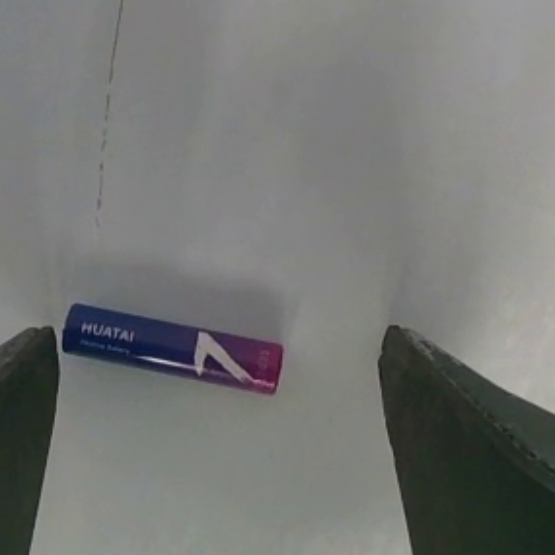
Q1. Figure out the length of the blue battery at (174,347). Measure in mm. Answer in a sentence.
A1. A ruler laid along the blue battery at (174,347) would read about 44 millimetres.

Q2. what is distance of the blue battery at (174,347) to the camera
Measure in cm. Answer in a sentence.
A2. From the viewpoint of this photo, the blue battery at (174,347) is 15.0 centimetres away.

